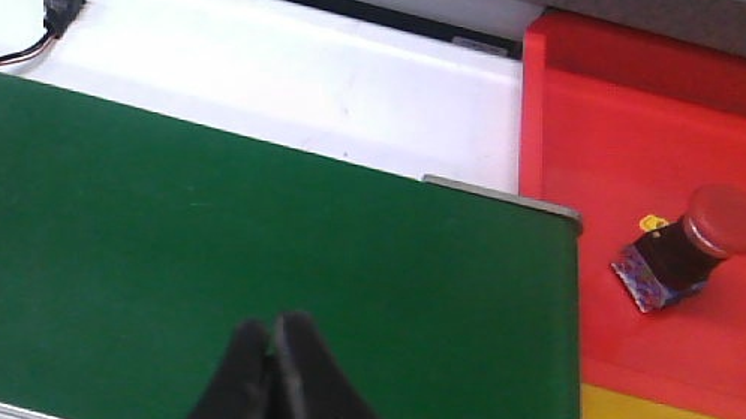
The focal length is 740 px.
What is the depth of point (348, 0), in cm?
51.1
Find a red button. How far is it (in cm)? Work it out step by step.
Location: (718, 213)
Opposite edges: (717, 184), (717, 255)
Span in pixels = 255 − 184 = 71 px
Real span ≈ 3.5 cm
Depth = focal length × real span / span in pixels = 740 × 3.5 / 71 = 36.5 cm
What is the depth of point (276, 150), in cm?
34.9
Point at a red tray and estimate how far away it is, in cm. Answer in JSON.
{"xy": [635, 120], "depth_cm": 48.6}
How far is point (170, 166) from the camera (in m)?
0.337
